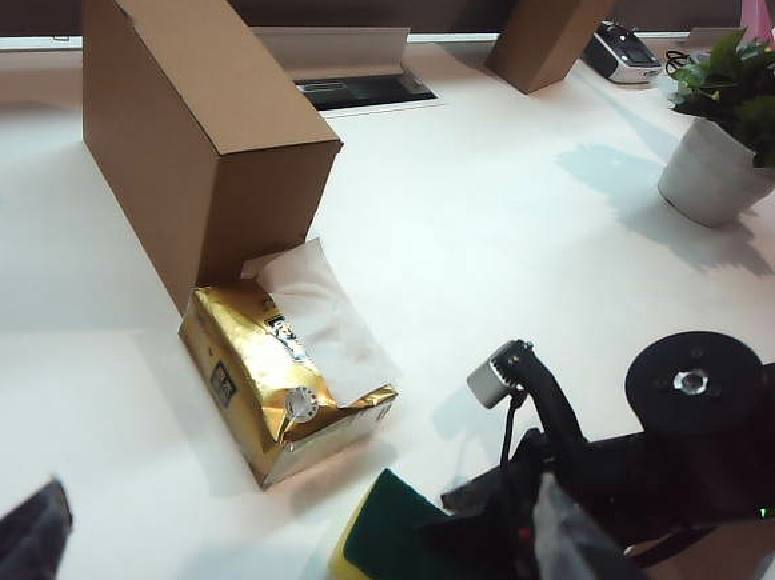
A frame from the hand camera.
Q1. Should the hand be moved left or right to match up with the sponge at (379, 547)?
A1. Right.

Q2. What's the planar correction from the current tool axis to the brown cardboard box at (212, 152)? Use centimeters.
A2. Left: 8.1 cm, down: 3.9 cm.

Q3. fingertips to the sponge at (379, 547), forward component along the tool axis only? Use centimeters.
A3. 17.9 cm.

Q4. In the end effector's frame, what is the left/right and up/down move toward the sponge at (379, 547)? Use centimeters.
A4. Right: 2.0 cm, down: 25.7 cm.

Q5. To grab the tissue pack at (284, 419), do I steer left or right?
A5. Left.

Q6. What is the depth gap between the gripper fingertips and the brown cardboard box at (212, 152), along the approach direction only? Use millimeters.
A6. 282 mm.

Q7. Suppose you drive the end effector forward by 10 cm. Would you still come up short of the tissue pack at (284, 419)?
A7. Yes.

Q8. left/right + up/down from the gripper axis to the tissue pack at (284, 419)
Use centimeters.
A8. Left: 4.0 cm, down: 19.3 cm.

